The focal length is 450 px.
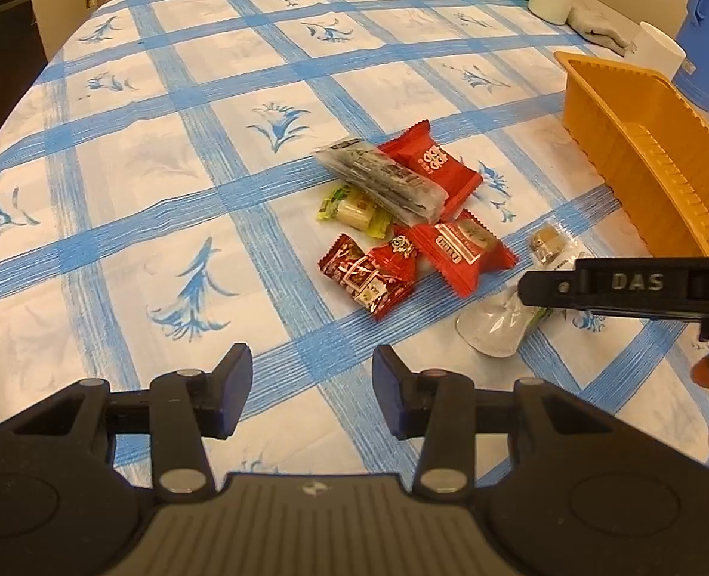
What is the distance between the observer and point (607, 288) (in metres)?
0.169

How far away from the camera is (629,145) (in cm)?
30.2

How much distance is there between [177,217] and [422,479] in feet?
0.802

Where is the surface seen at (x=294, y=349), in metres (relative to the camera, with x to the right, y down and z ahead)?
(-0.032, 0.033, 0.236)

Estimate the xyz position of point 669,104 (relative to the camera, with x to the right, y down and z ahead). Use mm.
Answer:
(386, -205, 400)

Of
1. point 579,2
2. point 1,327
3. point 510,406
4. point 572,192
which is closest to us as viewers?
point 510,406

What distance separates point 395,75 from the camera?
383 millimetres

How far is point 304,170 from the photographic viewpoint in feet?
0.987

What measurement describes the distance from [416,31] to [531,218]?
0.278 m

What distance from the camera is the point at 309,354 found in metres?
0.236

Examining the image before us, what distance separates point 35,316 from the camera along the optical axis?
212mm

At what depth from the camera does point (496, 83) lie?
1.356 feet

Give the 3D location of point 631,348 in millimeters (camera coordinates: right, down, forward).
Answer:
(199, 47, 272)

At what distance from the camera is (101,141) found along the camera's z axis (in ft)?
0.937

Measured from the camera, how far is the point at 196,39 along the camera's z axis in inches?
14.67

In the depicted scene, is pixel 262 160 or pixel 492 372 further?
pixel 262 160

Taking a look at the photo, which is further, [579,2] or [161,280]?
[579,2]

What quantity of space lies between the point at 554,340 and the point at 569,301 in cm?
7.7

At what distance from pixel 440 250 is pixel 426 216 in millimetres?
24

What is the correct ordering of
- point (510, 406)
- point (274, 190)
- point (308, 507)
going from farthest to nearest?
point (274, 190) > point (510, 406) > point (308, 507)

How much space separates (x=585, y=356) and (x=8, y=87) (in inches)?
82.84

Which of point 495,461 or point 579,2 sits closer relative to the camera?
point 495,461

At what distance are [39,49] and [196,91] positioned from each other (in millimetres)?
1986
